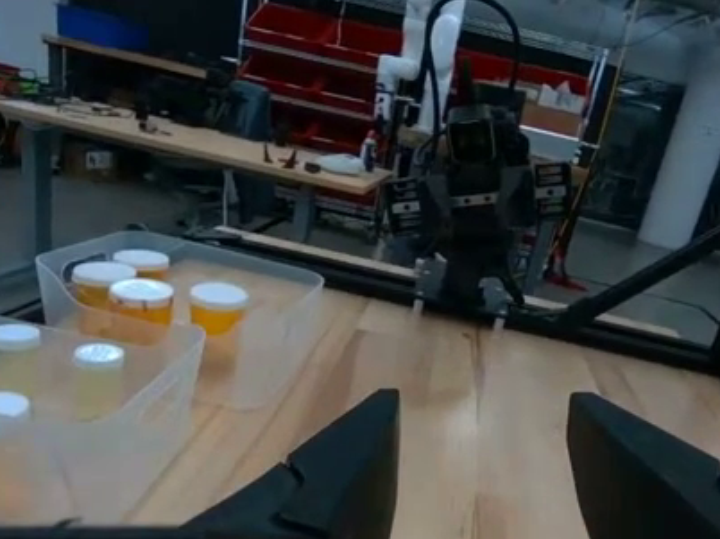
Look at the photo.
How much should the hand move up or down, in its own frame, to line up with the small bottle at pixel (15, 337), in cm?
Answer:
Down 7.0 cm.
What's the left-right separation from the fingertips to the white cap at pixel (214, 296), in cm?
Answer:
Left 19.2 cm.
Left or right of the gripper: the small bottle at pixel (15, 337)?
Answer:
Left.
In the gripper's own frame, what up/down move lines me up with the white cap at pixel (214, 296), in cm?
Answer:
Down 8.3 cm.
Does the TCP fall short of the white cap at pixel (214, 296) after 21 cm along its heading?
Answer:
Yes.
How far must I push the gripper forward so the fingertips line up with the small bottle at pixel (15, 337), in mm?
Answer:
223 mm.
